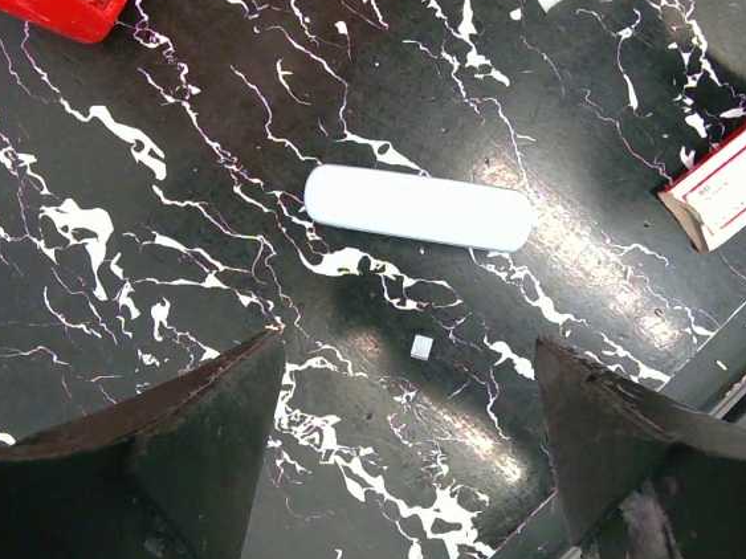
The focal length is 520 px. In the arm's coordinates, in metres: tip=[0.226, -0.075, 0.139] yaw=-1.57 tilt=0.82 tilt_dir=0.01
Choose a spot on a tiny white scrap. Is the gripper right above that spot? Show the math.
Tiny white scrap: at (420, 349)
Where the gripper would land: (411, 304)
Gap right in the picture ~ 0.005 m
Gap up in the picture ~ -0.024 m
Picture right, in the arm's axes = (cos(yaw), sin(yaw)) = (cos(-1.57), sin(-1.57)) = (0.001, -1.000)
Picture up, in the arm's axes = (-sin(yaw), cos(yaw)) = (1.000, 0.001)
Move = gap right * picture right + gap up * picture up = 0.005 * (0.001, -1.000) + (-0.024) * (1.000, 0.001) = (-0.024, -0.005) m
Target = tip + move = (0.226, -0.075) + (-0.024, -0.005) = (0.202, -0.080) m
Distance to move = sqrt((-0.024)**2 + (-0.005)**2) = 0.025 m
Lined up (within 0.02 m)? 0.025 >= 0.02, so no
